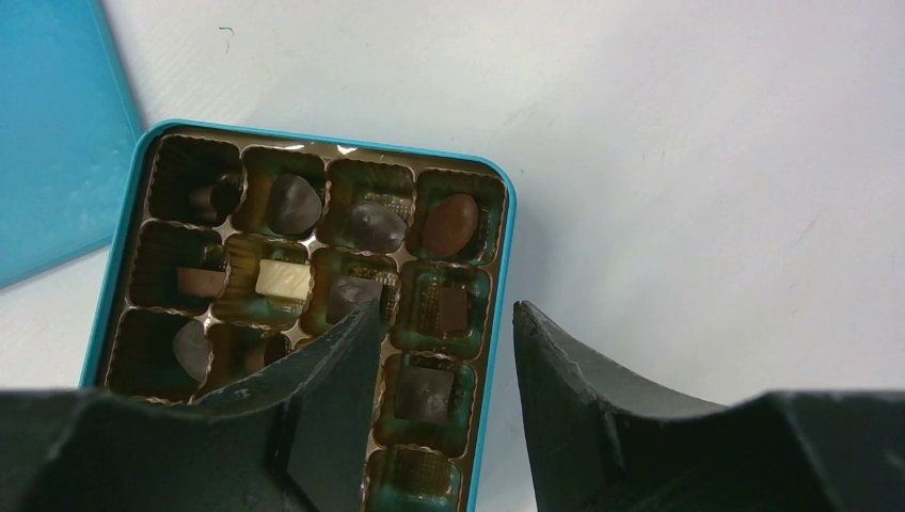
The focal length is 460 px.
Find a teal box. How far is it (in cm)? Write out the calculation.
Location: (205, 171)
Edge pixels: (104, 285), (497, 344)
Span in pixels = sqrt((497 - 104)^2 + (344 - 285)^2) = 397 px
Physical span: about 18.2 cm
Distance = focal length * physical span / span in pixels = 460 * 18.2 / 397 = 21.1 cm
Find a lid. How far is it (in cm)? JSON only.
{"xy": [70, 127], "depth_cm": 28.2}
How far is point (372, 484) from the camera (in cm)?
21.3
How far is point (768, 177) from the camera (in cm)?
25.5
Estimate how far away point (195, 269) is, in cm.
23.1
